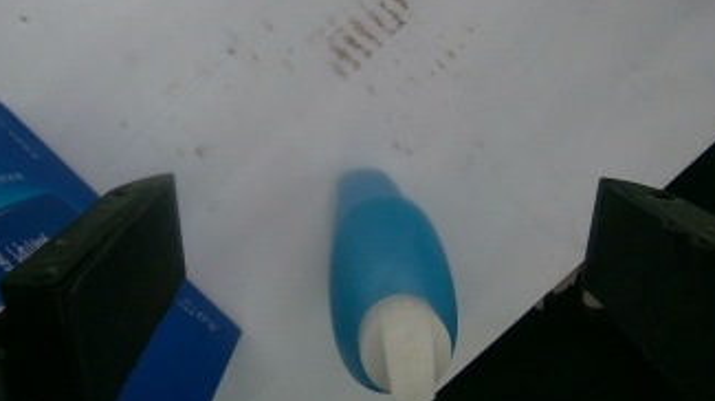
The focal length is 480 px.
**Is the white cap located at column 403, row 333 skinnier than 20mm?**
no

**How must the white cap located at column 403, row 333 translate in the camera frame (left/right, up/down, forward/back) to arrive where the bottle located at column 394, row 305 is?**
left: 2mm, up: 7mm and forward: 9mm

